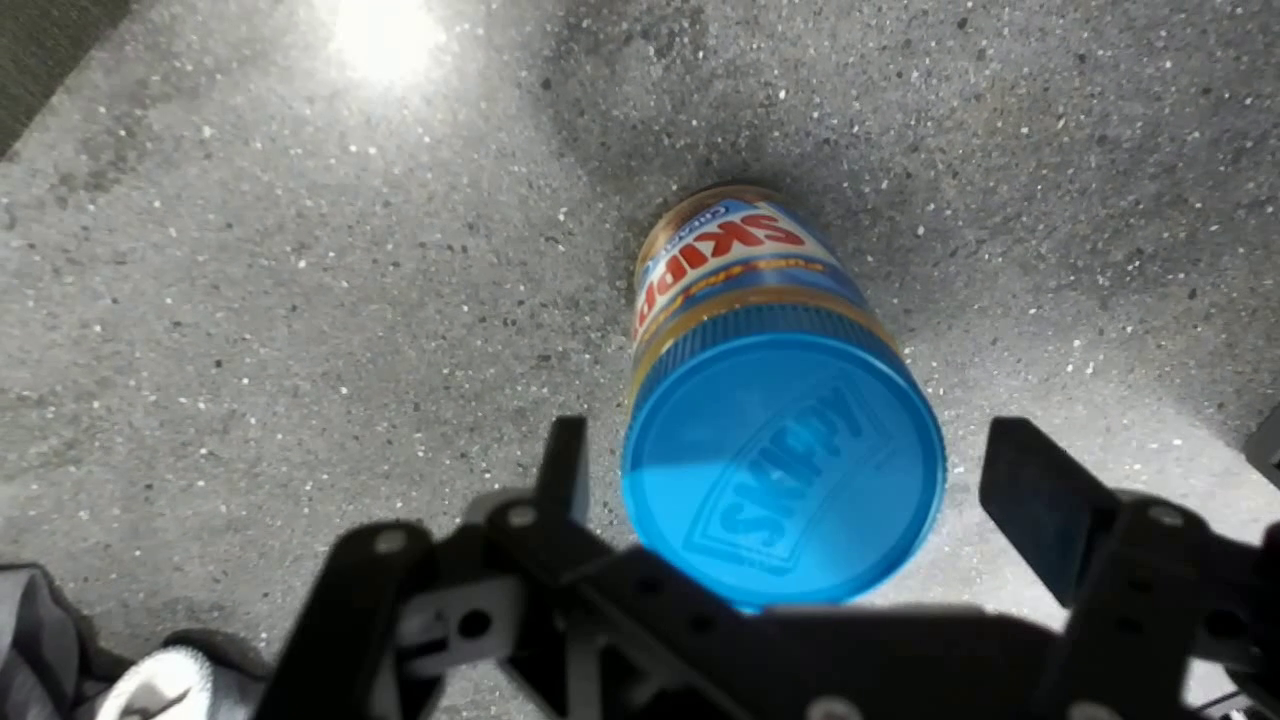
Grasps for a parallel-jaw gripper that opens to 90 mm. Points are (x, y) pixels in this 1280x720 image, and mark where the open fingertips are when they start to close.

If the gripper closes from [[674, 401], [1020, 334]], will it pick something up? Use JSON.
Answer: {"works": false, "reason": "finger_hits_object"}

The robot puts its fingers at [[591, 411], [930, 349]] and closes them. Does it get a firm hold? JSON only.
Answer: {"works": true}

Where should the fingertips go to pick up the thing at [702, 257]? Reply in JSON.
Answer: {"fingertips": [[594, 462], [935, 362]]}

